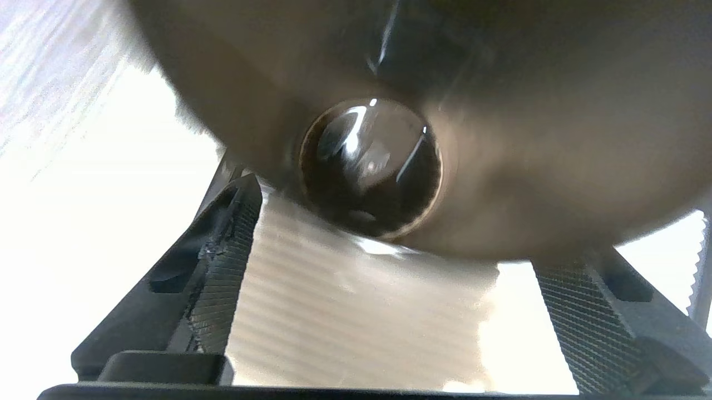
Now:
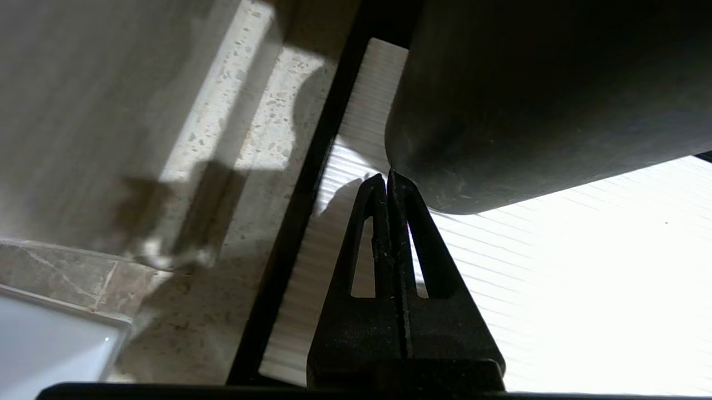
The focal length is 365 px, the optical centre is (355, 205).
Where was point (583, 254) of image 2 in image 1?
[509, 282]
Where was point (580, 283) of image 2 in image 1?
[500, 311]
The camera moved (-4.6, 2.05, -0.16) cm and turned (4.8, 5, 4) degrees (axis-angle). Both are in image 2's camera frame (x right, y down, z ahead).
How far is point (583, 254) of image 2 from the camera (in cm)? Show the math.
Match in image 1: (509, 282)
Lens distortion: small
Corrected for the turn = (509, 282) rotated by (-4.8, -5, -4) degrees = (481, 302)
Disparity in x = 481 - 583 = -102 px
Pixels from centre = 481 - 355 = 126 px
Depth = (focal length · move right - pixels from centre · move ahead) / disparity = (365 · (-4.6) - 126 · (-0.16)) / (-102) = (-1679 - (-20.16)) / (-102) = -1658.84 / (-102) = 16.3 cm
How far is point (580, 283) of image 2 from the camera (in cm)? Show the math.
Match in image 1: (500, 311)
Lens distortion: small
Corrected for the turn = (500, 311) rotated by (-4.8, -5, -4) degrees = (476, 332)
Disparity in x = 476 - 580 = -104 px
Pixels from centre = 476 - 355 = 121 px
Depth = (focal length · move right - pixels from centre · move ahead) / disparity = (365 · (-4.6) - 121 · (-0.16)) / (-104) = (-1679 - (-19.36)) / (-104) = -1659.64 / (-104) = 16.0 cm
